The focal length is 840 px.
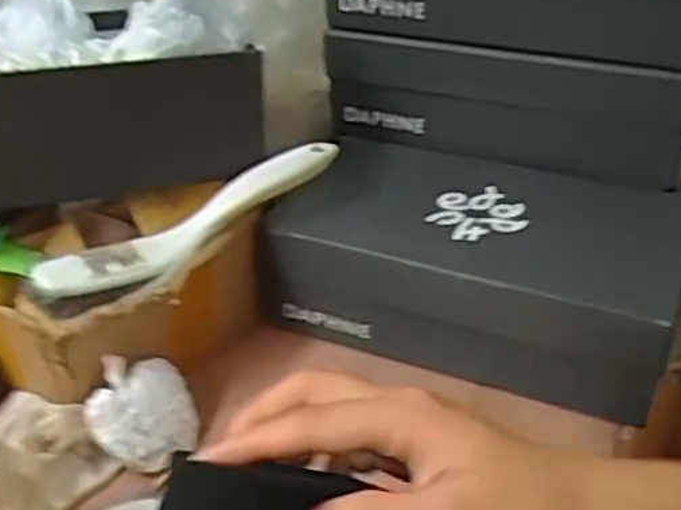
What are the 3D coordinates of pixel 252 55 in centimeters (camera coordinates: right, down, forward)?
(-6.0, -13.6, 58.2)

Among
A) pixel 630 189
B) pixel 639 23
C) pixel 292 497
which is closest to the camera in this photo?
pixel 292 497

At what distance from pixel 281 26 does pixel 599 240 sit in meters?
0.320

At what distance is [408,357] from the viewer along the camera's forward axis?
2.082ft

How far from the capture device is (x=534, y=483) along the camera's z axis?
11.70 inches

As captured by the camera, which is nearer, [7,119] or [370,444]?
[370,444]

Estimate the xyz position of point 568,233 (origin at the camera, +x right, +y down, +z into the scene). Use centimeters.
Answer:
(18.9, -1.8, 69.7)

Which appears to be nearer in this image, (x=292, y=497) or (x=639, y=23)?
(x=292, y=497)

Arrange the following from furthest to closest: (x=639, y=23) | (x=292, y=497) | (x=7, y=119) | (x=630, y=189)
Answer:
(x=630, y=189) > (x=639, y=23) > (x=7, y=119) > (x=292, y=497)

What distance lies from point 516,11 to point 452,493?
449 mm

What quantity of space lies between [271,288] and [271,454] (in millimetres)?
368

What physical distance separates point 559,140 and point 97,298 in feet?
1.187

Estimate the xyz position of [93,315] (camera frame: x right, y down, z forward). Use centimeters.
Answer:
(-15.4, 3.8, 52.9)

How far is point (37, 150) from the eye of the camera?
0.557 metres

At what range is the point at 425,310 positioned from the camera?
1.966 feet

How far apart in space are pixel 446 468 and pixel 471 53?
17.66 inches

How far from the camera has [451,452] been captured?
29.6 cm

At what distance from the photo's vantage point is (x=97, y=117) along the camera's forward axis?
56.7 centimetres

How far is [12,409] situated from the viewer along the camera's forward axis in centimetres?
56.7

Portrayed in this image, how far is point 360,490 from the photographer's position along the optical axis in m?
0.297

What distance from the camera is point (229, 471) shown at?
29.4 centimetres

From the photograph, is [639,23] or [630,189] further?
[630,189]

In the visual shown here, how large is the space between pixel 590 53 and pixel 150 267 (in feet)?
1.164
